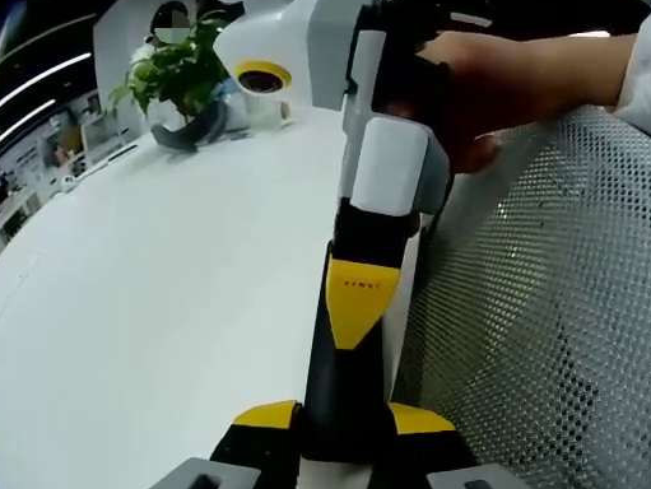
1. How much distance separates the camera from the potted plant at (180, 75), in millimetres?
447mm.
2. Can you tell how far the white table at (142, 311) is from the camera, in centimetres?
18cm.
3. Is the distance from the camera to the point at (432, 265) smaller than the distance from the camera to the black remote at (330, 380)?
No.
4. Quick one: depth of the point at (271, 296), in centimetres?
18cm.
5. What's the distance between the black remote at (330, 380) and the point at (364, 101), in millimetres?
109mm.
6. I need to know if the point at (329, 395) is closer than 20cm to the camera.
Yes.
